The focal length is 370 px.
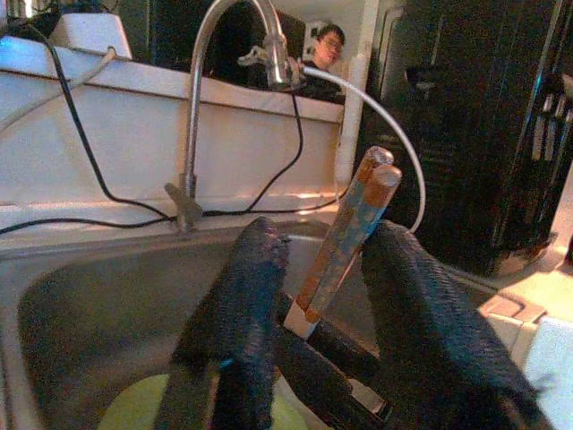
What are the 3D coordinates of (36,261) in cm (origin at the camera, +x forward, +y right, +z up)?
(41.7, -29.3, -5.3)

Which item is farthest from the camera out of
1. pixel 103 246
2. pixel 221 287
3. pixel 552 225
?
pixel 552 225

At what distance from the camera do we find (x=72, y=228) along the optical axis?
507mm

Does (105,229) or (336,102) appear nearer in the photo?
(105,229)

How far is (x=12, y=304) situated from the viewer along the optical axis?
0.337 m

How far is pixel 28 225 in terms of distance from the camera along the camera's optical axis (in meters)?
0.476

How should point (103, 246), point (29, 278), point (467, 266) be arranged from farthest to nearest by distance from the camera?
point (467, 266), point (103, 246), point (29, 278)

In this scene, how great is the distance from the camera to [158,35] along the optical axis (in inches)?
23.37

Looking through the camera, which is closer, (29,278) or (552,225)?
(29,278)

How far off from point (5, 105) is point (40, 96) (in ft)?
0.125

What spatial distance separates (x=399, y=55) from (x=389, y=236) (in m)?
0.625

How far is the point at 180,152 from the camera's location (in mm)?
589

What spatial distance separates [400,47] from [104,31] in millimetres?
459

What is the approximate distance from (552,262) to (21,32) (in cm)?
87.4

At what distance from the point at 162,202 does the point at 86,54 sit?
232mm

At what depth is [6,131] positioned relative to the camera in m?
0.435

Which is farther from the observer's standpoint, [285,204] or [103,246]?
[285,204]

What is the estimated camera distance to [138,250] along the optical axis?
0.496m

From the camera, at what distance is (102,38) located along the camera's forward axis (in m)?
0.441

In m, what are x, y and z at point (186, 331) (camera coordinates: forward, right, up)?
(0.064, -0.018, -0.021)

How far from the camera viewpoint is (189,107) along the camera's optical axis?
52.7 centimetres

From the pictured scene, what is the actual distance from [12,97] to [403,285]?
0.525m

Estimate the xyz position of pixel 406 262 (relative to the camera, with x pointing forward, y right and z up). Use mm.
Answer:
(77, 25, -10)
